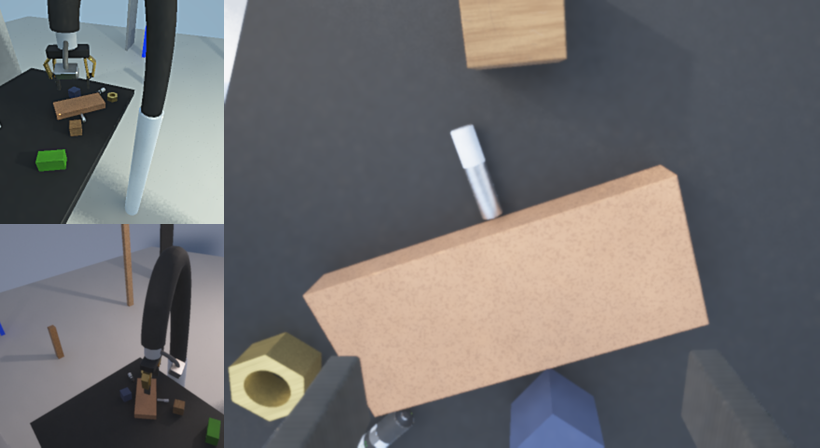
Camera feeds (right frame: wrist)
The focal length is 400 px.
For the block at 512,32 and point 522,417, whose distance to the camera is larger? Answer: point 522,417
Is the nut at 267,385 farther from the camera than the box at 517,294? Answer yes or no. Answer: yes
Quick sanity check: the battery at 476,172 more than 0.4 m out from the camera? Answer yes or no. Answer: no
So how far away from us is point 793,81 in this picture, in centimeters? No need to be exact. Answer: approximately 18 cm
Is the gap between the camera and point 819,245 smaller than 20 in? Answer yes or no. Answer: yes
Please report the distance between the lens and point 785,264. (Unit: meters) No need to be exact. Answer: approximately 0.21 m
